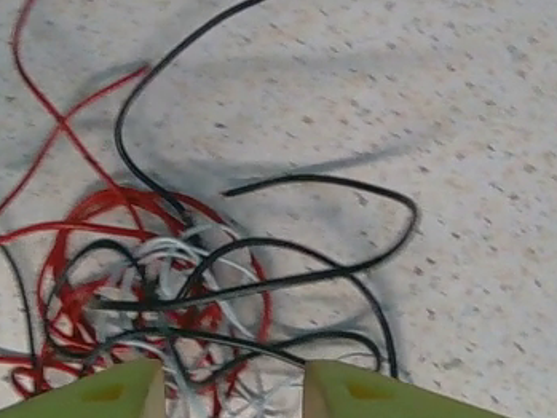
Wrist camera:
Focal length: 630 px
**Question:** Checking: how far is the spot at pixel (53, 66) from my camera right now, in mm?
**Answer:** Roughly 297 millimeters.

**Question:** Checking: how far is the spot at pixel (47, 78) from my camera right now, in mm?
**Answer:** Roughly 297 millimeters.

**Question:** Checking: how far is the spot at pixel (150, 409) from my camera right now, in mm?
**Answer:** Roughly 81 millimeters.

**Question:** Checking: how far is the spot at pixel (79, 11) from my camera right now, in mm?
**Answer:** Roughly 295 millimeters.

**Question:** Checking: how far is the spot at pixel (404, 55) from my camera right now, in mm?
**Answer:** Roughly 269 millimeters.

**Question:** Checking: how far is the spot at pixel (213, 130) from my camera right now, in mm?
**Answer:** Roughly 282 millimeters.

